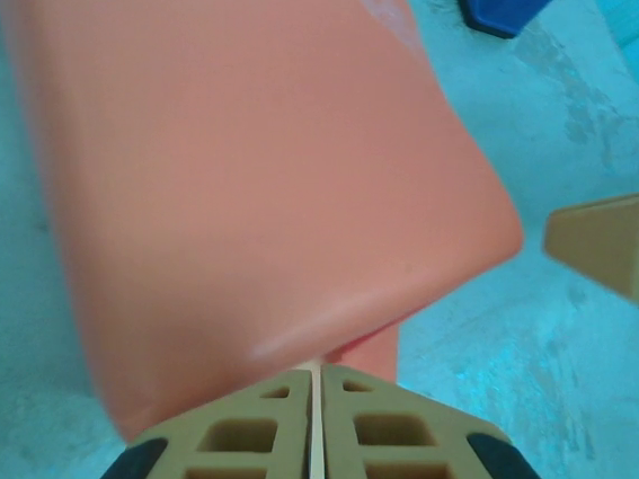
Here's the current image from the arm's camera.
Of the spot at pixel column 213, row 253 and the spot at pixel column 497, row 409, the one in front from the camera's view is the spot at pixel column 213, row 253.
Seen from the camera, the spot at pixel column 243, row 415 lies at a depth of 72 millimeters.
The spot at pixel column 312, row 305 sits 119 millimeters from the camera.
